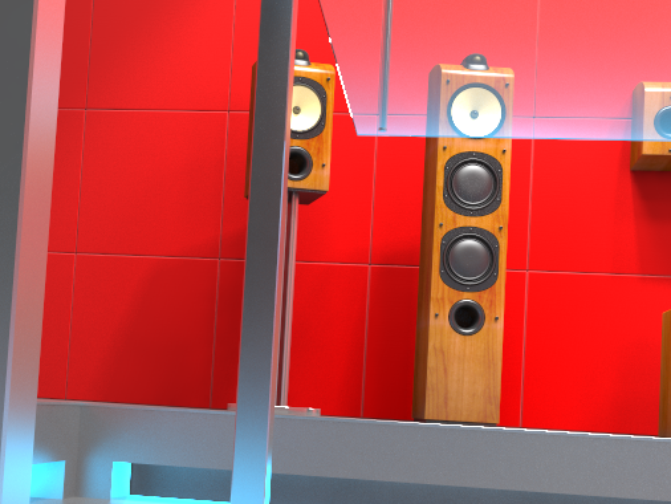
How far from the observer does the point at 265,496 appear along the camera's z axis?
83 cm

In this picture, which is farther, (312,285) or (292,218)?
(312,285)

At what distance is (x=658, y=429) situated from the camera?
136 inches

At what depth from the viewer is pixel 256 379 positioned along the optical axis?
0.84 m

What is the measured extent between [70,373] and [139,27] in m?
1.21

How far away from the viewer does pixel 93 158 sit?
3.99 m

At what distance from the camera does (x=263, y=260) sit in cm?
85

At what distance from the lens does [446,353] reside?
3.25 metres

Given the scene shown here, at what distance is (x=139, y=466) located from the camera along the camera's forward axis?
3.24 meters

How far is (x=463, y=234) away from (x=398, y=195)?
0.63 meters

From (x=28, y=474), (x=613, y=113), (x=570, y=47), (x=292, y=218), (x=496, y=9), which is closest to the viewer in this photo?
(x=28, y=474)

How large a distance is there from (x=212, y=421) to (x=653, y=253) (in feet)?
5.15

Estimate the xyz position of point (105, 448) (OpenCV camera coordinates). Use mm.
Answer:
(-609, 522, 3059)

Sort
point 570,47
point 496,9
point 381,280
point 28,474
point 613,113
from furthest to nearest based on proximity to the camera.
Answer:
point 381,280 → point 613,113 → point 570,47 → point 496,9 → point 28,474

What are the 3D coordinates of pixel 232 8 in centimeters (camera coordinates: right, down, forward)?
(-35, -82, 402)

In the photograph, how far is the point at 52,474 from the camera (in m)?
2.96

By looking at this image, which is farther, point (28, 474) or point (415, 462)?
point (415, 462)

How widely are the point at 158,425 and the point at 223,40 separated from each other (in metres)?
1.51

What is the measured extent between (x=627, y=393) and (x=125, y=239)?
1.70m

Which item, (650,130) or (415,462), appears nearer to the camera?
(650,130)

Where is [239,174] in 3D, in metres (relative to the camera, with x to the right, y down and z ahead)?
(-0.32, -0.26, 3.94)

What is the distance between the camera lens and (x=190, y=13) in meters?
4.03

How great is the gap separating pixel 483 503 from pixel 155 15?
2001 mm
